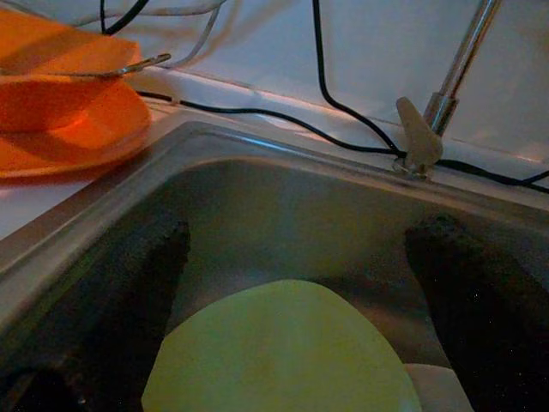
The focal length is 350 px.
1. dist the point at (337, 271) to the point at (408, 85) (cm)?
Approximately 23.3 cm
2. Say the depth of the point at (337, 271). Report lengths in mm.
Approximately 410 mm
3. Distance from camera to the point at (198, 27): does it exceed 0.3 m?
Yes
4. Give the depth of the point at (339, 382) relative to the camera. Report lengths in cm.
Approximately 29.8 cm
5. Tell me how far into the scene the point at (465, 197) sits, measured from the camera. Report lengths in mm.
Approximately 376 mm
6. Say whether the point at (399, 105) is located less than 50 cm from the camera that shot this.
Yes
